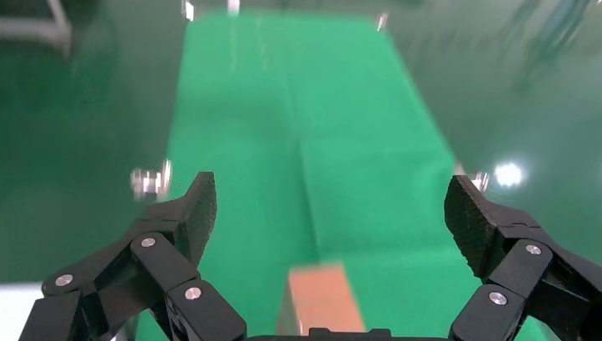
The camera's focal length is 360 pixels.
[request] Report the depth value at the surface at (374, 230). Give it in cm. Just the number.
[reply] 60
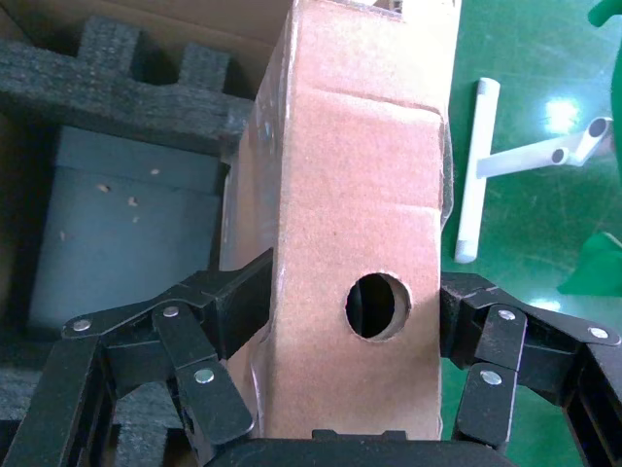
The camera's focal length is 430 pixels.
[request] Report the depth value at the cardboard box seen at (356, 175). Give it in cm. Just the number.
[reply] 12
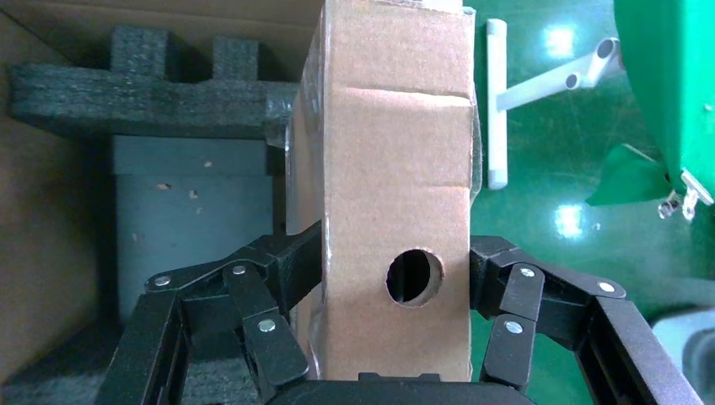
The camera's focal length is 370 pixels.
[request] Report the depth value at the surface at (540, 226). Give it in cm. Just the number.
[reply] 120
